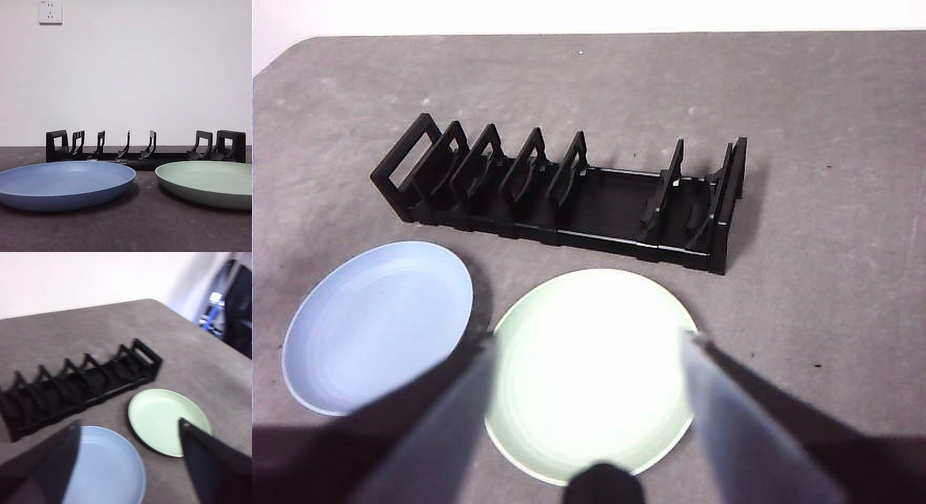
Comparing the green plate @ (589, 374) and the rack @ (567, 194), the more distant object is the rack.
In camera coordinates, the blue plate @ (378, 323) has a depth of 20.0 inches.
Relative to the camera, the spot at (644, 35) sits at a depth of 30.1 inches.
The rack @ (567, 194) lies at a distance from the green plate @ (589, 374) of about 8.3 inches.
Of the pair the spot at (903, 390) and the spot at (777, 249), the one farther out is the spot at (777, 249).
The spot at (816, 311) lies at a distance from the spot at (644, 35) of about 21.1 inches.
